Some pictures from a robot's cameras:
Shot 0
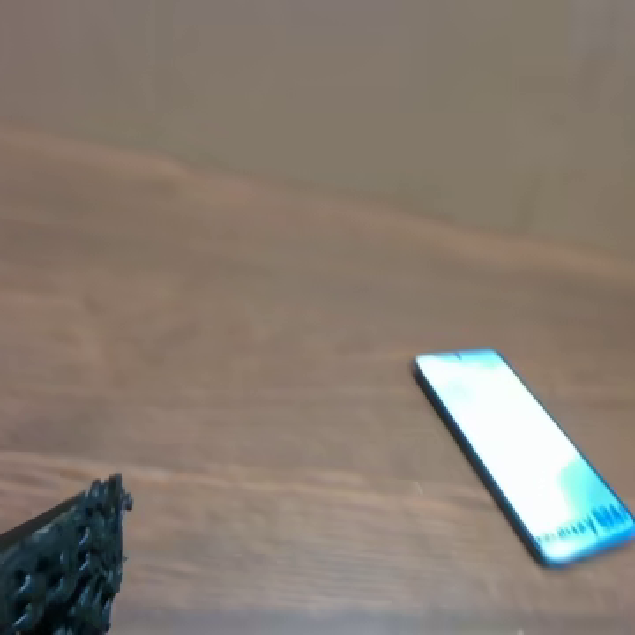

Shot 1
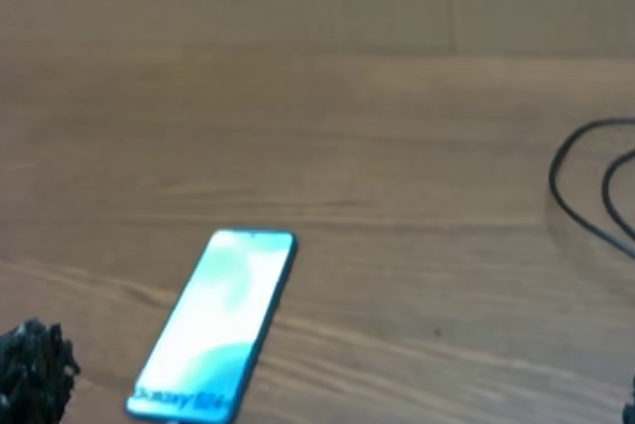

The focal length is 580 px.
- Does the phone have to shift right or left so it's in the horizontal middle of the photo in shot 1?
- right
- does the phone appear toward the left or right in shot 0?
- right
